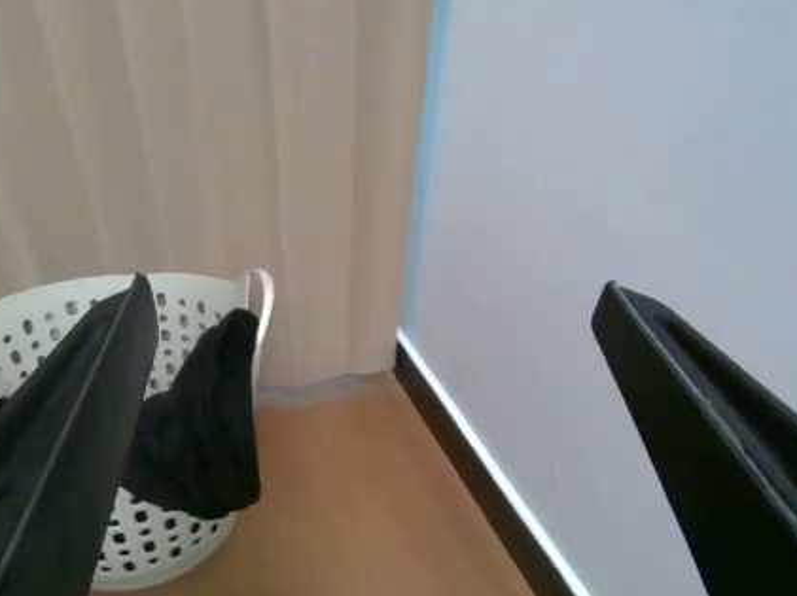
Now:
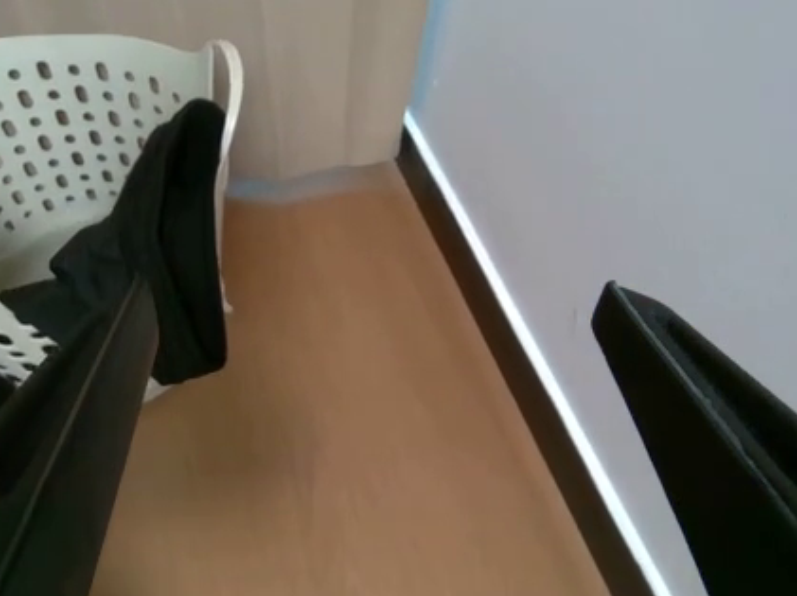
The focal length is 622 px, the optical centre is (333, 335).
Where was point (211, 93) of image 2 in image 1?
[247, 306]
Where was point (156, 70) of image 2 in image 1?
[203, 296]
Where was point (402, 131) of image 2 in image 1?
[396, 345]
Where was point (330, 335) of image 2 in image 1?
[343, 515]
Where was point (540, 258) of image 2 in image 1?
[517, 429]
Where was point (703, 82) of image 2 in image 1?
[598, 275]
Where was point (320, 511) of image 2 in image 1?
out of view
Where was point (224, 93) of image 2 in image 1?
[258, 305]
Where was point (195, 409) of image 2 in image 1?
[221, 584]
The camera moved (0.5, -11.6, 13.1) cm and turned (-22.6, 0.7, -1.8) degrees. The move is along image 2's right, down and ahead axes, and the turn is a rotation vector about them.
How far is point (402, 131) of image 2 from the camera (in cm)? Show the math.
Same point in image 1: (396, 345)
Lens distortion: small
With the camera's turn undone = (396, 345) rotated by (22.6, -0.7, 1.8) degrees = (396, 90)
Shift in y = 90 - 131 = -41 px
Pixels from centre = 90 - 335 = -245 px
Depth = (focal length * move down - pixels from centre * move ahead) / shift = (622 * (-11.6) - (-245) * 13.1) / (-41) = (-7215.2 - (-3209.5)) / (-41) = -4005.7 / (-41) = 97.7 cm
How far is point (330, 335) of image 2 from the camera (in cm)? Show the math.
Same point in image 1: (343, 515)
Lens distortion: small
With the camera's turn undone = (343, 515) rotated by (22.6, -0.7, 1.8) degrees = (333, 265)
Shift in y = 265 - 335 = -70 px
Pixels from centre = 265 - 335 = -70 px
Depth = (focal length * move down - pixels from centre * move ahead) / shift = (622 * (-11.6) - (-70) * 13.1) / (-70) = (-7215.2 - (-917)) / (-70) = -6298.2 / (-70) = 90.0 cm
